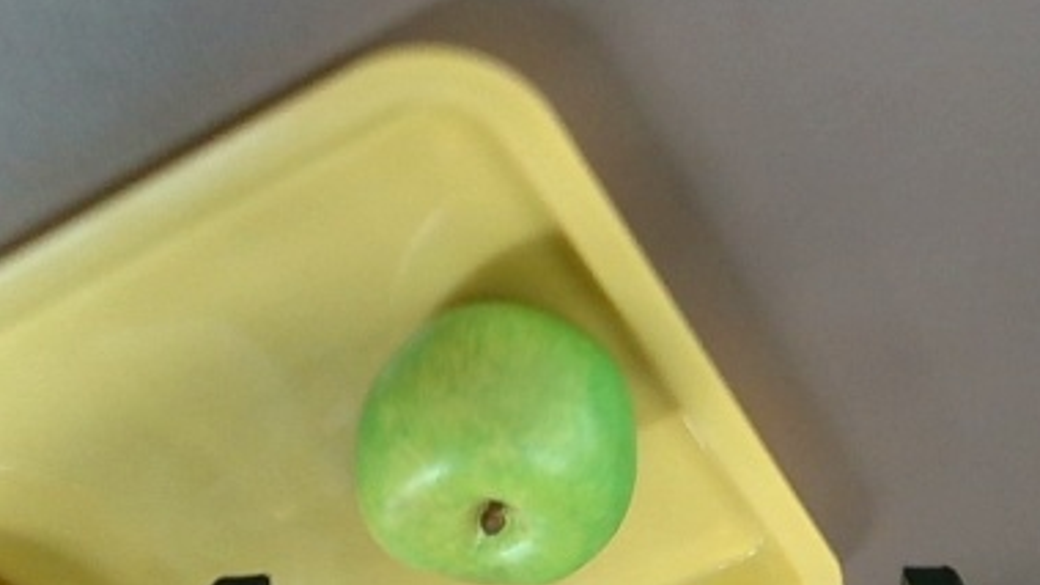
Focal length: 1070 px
Please report the distance between the lens and the apple at 498,421. Answer in centimeters.

28.6

In this image, is the apple at 498,421 narrower than 10 cm? Write 1 for yes and 0 for no.

1

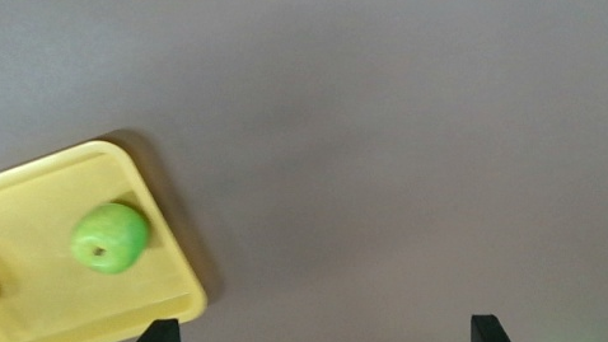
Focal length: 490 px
Please report the distance between the lens and the apple at 111,234. Answer in centimeters.

55.9

